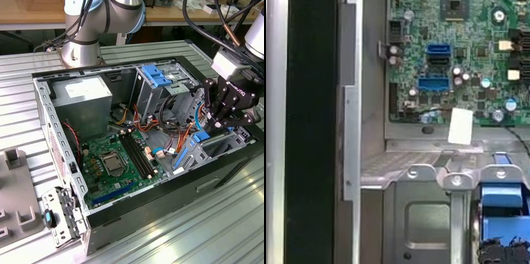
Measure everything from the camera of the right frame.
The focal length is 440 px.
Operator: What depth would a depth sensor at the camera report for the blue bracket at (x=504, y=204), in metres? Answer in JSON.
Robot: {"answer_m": 0.175}
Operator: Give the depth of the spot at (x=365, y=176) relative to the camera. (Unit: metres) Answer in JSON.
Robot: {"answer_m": 0.196}
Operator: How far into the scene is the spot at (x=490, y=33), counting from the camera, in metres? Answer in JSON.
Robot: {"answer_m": 0.312}
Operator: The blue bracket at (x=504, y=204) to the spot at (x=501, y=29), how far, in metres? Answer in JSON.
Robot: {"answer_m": 0.174}
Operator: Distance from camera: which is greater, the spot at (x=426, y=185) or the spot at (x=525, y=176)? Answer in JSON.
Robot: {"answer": "spot at (x=426, y=185)"}
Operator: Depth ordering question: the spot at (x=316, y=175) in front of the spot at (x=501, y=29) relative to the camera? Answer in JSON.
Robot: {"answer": true}
